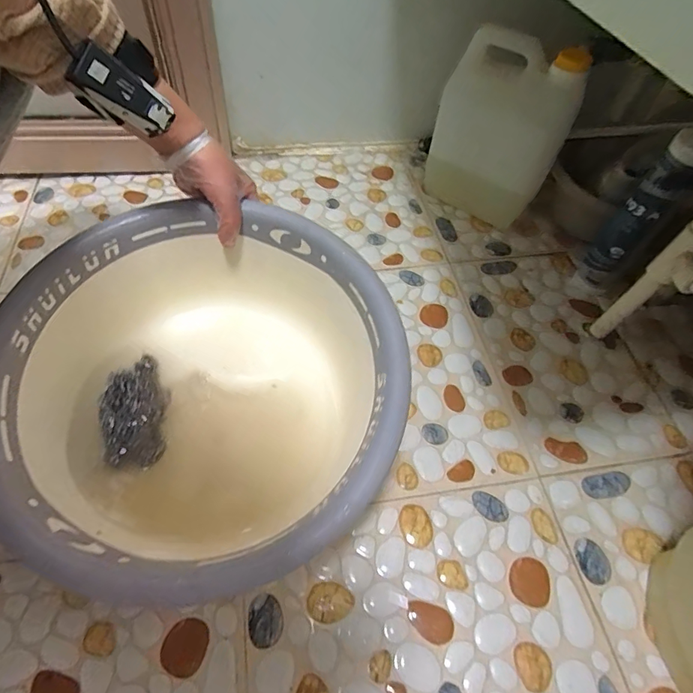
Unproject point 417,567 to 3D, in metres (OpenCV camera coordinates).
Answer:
(0.063, 0.199, 0.409)

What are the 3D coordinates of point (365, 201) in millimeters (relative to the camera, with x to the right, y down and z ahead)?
(28, -226, 676)

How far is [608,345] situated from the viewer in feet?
1.833

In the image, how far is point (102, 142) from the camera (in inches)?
24.57

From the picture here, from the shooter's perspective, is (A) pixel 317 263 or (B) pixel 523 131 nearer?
(A) pixel 317 263

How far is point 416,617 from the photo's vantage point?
15.25 inches

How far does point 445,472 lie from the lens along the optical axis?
1.496 ft

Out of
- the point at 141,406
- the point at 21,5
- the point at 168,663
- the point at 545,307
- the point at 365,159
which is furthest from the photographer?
the point at 365,159

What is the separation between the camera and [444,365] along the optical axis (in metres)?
0.524

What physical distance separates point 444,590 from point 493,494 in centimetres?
10.2

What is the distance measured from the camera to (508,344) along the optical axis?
0.546m

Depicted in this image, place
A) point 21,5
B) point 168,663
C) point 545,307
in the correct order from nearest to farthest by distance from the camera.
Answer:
1. point 21,5
2. point 168,663
3. point 545,307

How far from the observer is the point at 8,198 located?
0.634 meters

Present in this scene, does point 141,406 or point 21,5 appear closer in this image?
point 21,5

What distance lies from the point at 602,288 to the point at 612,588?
355mm

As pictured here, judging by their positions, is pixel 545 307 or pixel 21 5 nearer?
pixel 21 5

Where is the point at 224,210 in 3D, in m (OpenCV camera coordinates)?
(-0.120, -0.133, 0.419)

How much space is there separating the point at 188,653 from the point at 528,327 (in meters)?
0.492

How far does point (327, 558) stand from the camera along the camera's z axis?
403mm

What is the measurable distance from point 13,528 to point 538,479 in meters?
0.451

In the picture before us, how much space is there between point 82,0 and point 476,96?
45.9 centimetres

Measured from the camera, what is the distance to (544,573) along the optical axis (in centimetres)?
41.3

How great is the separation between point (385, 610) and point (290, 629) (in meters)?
0.081
